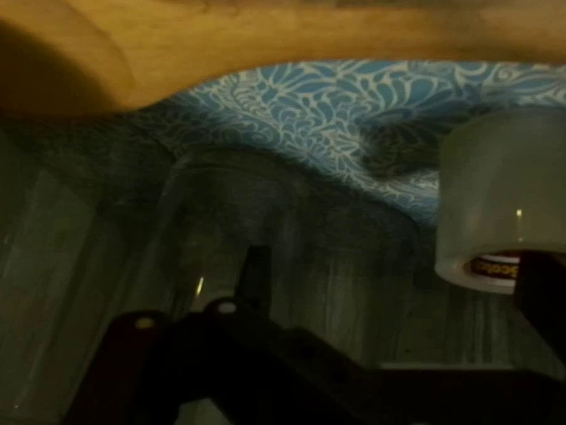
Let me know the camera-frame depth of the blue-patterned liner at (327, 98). About 16.0 cm.
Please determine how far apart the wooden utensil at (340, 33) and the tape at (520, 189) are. About 7.5 cm.
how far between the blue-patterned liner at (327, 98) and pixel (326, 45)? About 4.1 cm.
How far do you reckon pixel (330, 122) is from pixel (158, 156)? About 9.0 cm.
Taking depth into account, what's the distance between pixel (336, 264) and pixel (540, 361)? About 13.4 cm.
